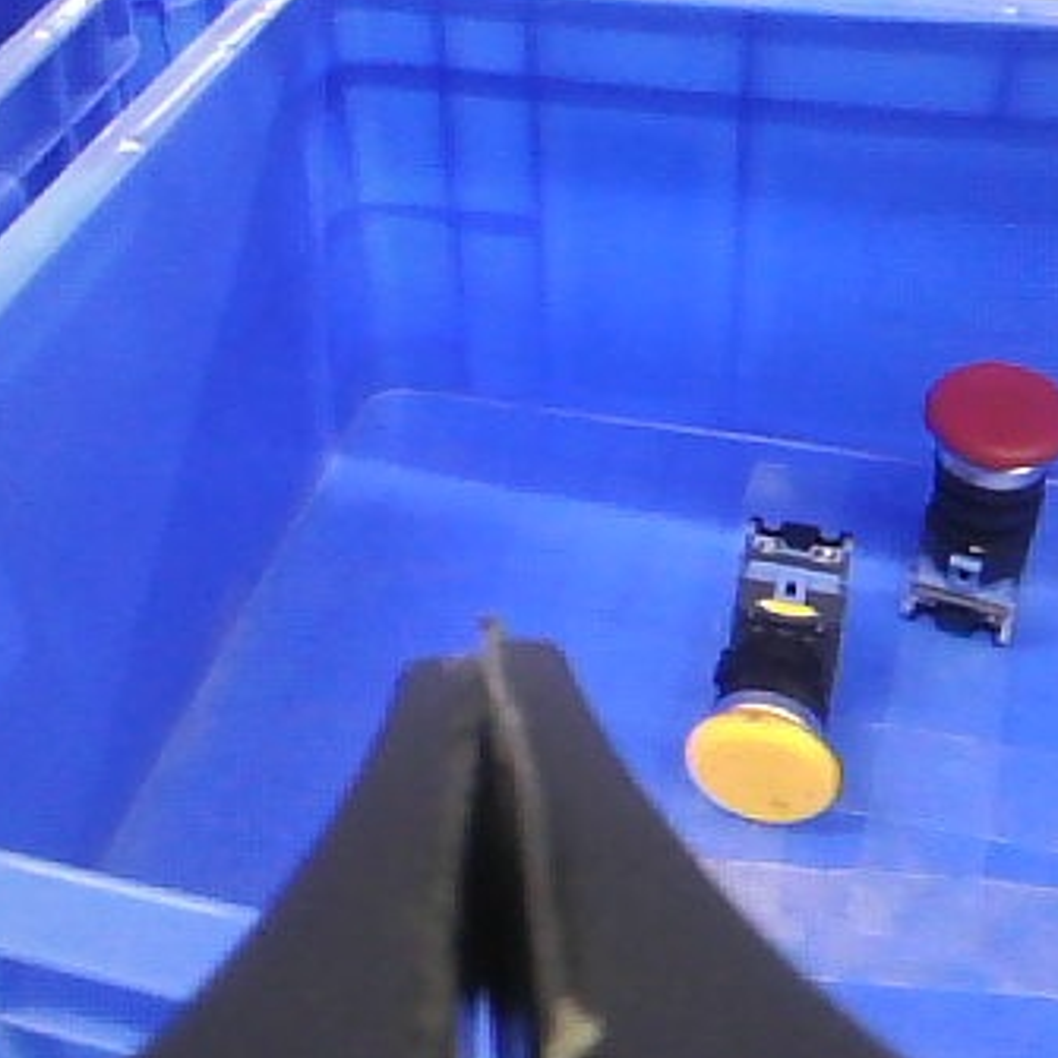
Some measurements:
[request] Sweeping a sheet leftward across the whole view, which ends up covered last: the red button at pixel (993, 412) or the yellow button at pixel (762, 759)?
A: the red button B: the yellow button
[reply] B
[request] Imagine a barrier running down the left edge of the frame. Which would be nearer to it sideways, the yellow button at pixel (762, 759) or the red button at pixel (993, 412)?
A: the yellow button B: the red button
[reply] A
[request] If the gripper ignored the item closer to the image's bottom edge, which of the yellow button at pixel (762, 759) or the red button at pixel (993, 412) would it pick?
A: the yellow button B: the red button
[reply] B
